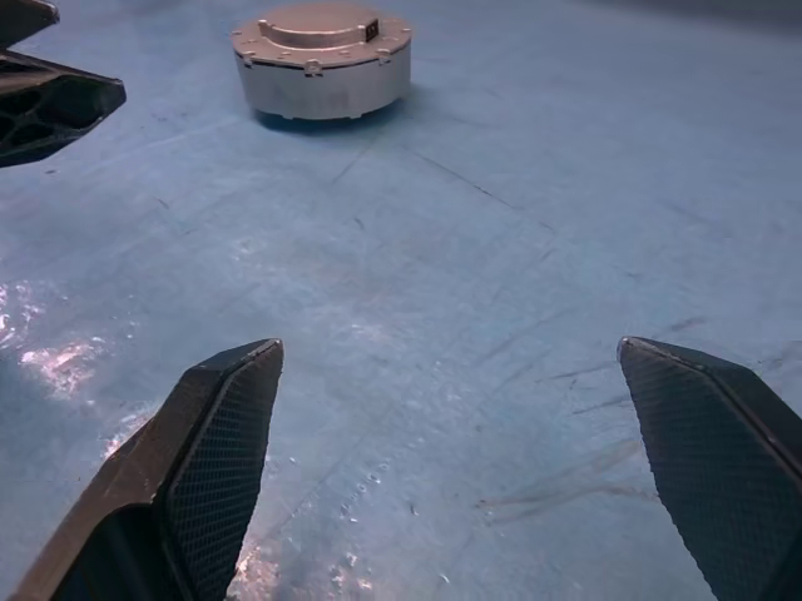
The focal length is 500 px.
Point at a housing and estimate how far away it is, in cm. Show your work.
Location: (321, 55)
Opposite edges: (236, 61), (410, 61)
Span in pixels = 410 - 236 = 174 px
Actual span ≈ 9.2 cm
Distance = focal length · actual span / span in pixels = 500 · 9.2 / 174 = 26.4 cm
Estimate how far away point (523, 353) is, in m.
0.155
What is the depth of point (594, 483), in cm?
12.5
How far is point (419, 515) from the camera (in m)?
0.121
